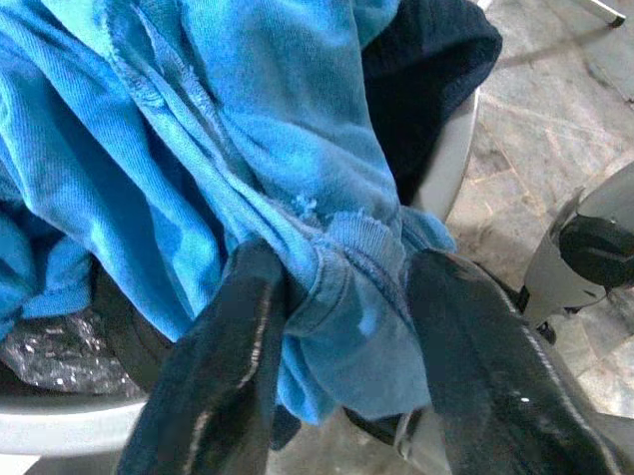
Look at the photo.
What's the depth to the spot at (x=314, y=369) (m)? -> Close to 0.104 m.
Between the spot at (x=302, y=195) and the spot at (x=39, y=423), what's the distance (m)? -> Estimated: 0.120 m.
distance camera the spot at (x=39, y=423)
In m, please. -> Close to 0.136 m.
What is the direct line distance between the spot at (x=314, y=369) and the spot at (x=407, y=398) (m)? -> Around 0.036 m.
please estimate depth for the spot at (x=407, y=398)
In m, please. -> About 0.122 m.
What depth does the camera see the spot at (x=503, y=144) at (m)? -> The depth is 0.863 m.
